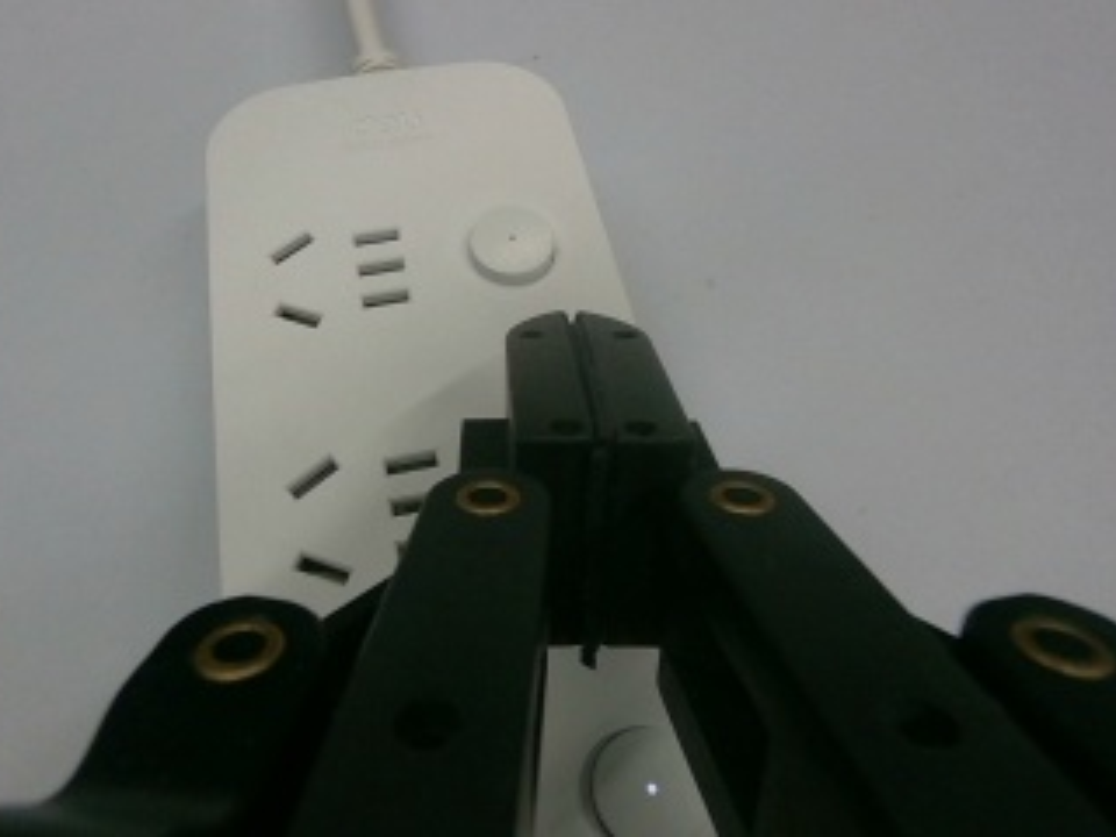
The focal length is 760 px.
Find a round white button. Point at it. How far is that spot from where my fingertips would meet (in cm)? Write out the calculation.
Where the fingertips would meet: at (553, 386), depth: about 10.8 cm
Round white button: at (510, 245), depth: about 12.6 cm
Ahead = object depth - fingertip depth = 12.6 - 10.8 = 1.8 cm
Right of the fingertips: about -0.6 cm
Down from the fingertips: about -2.4 cm
Total distance = sqrt(ahead^2 + right^2 + down^2) = sqrt(1.8^2 + (-0.6)^2 + (-2.4)^2) = 3.1 cm
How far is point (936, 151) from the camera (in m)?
0.185
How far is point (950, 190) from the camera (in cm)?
18.0
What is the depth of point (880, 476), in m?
0.148
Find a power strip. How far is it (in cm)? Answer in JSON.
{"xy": [336, 350], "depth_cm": 11.9}
